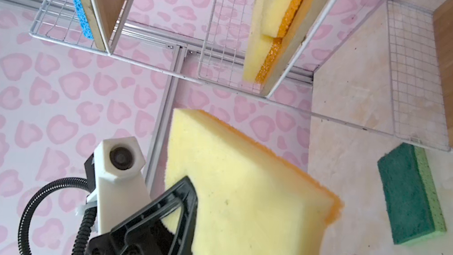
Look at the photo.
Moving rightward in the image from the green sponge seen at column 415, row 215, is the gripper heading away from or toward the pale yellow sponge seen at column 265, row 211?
Away from.
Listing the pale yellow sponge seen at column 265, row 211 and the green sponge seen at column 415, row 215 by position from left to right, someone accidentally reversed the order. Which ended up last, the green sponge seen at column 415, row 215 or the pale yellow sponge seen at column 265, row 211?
The pale yellow sponge.
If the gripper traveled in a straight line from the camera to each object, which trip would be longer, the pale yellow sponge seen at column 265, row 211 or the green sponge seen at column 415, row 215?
The green sponge.
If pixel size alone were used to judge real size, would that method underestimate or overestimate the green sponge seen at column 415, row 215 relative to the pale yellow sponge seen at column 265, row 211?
Underestimate.
